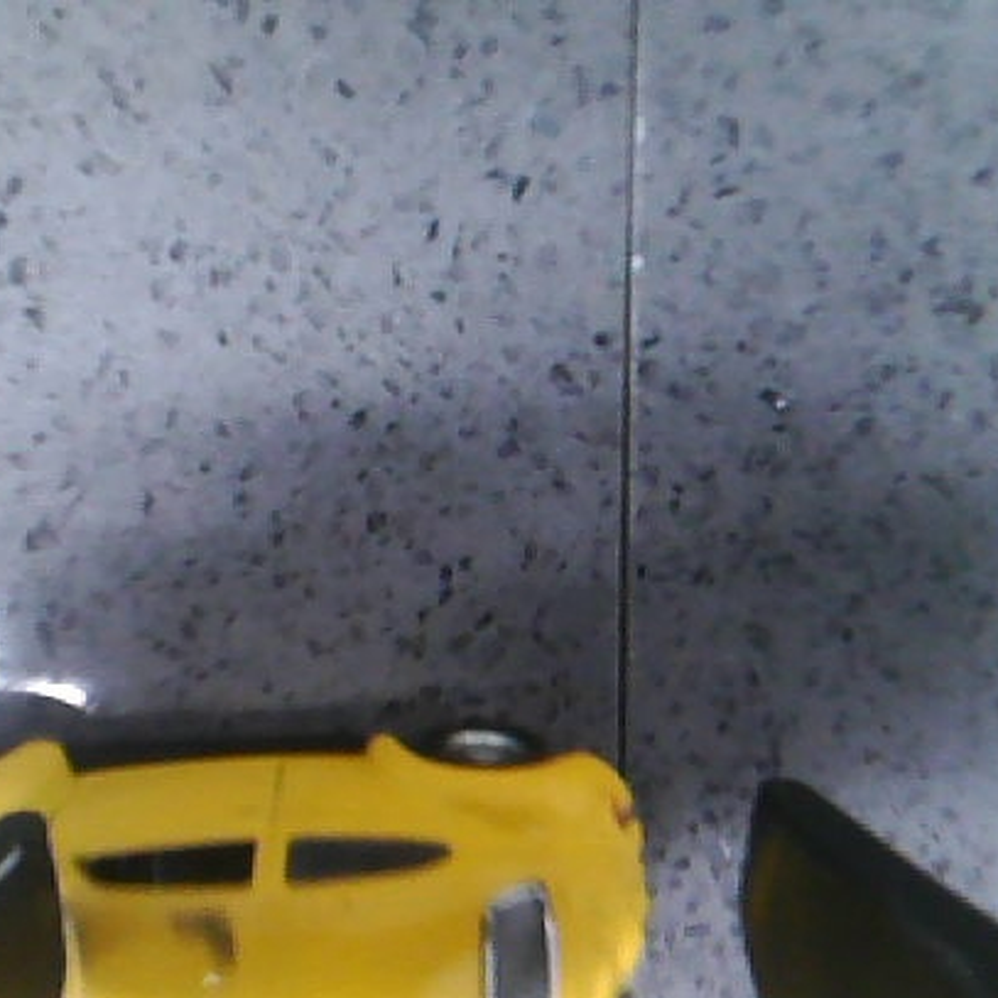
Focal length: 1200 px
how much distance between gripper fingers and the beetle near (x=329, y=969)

1.2 cm away.

